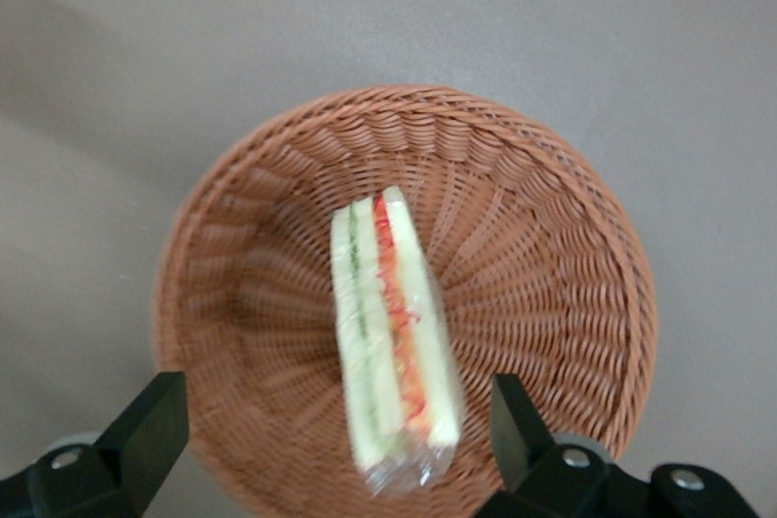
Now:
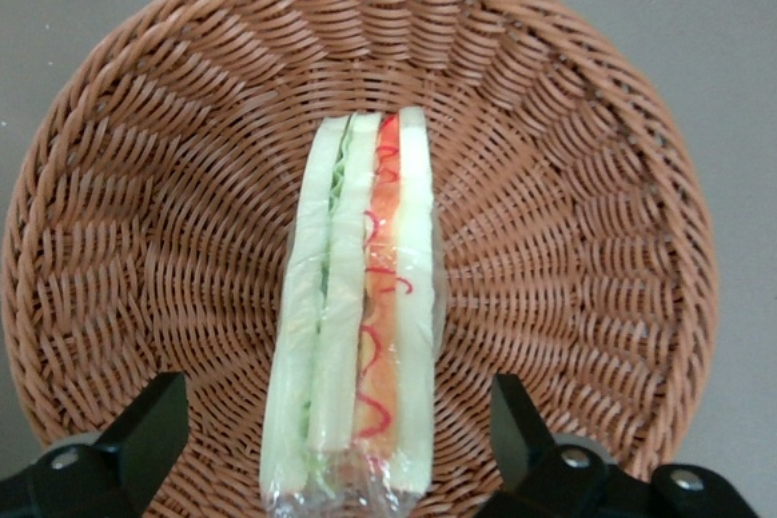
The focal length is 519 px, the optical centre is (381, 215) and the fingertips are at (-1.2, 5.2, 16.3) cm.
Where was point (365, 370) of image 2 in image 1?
[401, 380]
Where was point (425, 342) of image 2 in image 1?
[436, 352]
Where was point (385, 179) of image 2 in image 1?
[385, 247]
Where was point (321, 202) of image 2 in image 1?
[347, 276]
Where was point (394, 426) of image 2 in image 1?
[427, 409]
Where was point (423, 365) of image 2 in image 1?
[438, 366]
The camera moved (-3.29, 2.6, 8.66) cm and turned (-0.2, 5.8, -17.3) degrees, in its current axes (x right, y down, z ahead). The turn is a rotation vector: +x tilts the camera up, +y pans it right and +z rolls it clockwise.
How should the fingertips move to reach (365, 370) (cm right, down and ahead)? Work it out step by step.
Same point in image 1: (401, 380)
Lens distortion: small
With the camera's turn undone = (401, 380) rotated by (0.2, -5.8, 17.3) degrees = (299, 370)
Parallax in x = 299 - 365 = -66 px
Pixels from centre = 299 - 381 = -82 px
Depth = (focal length × move right - pixels from centre × move ahead) / parallax = (519 × (-3.29) - (-82) × 8.66) / (-66) = (-1707.51 - (-710.12)) / (-66) = -997.39 / (-66) = 15.1 cm
Right of the camera = (x - centre x) × depth / focal length = (365 - 381) × 15.1 / 519 = -0.5 cm
Down from the camera = (y - centre y) × depth / focal length = (370 - 215) × 15.1 / 519 = 4.5 cm
From the fingertips = (right, down, depth) - fingertips = (-0.5, 4.5, 15.1) - (-1.2, 5.2, 16.3) = (0.7, -0.7, -1.2) cm
Would closing now pinch that exact spot? yes
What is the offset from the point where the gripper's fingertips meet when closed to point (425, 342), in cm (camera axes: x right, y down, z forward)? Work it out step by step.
Same point in image 1: (436, 352)
Lens distortion: small
With the camera's turn undone = (436, 352) rotated by (0.2, -5.8, 17.3) degrees = (341, 352)
Parallax in x = 341 - 425 = -84 px
Pixels from centre = 341 - 381 = -40 px
Depth = (focal length × move right - pixels from centre × move ahead) / parallax = (519 × (-3.29) - (-40) × 8.66) / (-84) = (-1707.51 - (-346.4)) / (-84) = -1361.11 / (-84) = 16.2 cm
Right of the camera = (x - centre x) × depth / focal length = (425 - 381) × 16.2 / 519 = 1.4 cm
Down from the camera = (y - centre y) × depth / focal length = (342 - 215) × 16.2 / 519 = 4.0 cm
From the fingertips = (right, down, depth) - fingertips = (1.4, 4.0, 16.2) - (-1.2, 5.2, 16.3) = (2.6, -1.2, -0.1) cm
Would closing now pinch that exact spot? maybe
